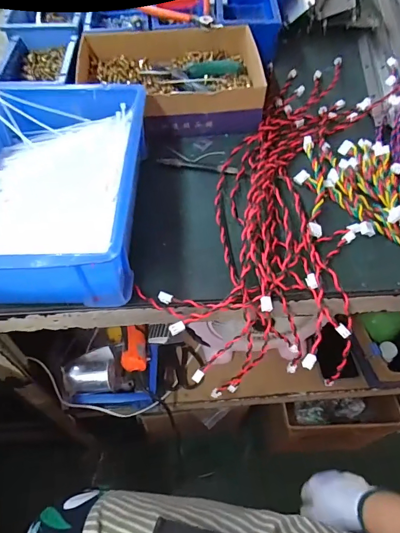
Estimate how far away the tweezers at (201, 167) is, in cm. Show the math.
Edge pixels: (157, 160), (236, 172)
Real span parallel to the image plane ≈ 11.0 cm
Span in pixels = √((236 − 157)² + (172 − 160)²) = 80 px
Focal length ≈ 390 px
Depth = focal length × real span ÷ span in pixels = 390 × 11.0 ÷ 80 = 53.6 cm
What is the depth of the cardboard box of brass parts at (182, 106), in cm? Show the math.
Edge pixels: (75, 81), (265, 73)
Real span parallel to the image plane ≈ 28.5 cm
Span in pixels = √((265 − 75)² + (81 − 73)²) = 190 px
Depth = focal length × real span ÷ span in pixels = 390 × 28.5 ÷ 190 = 58.5 cm
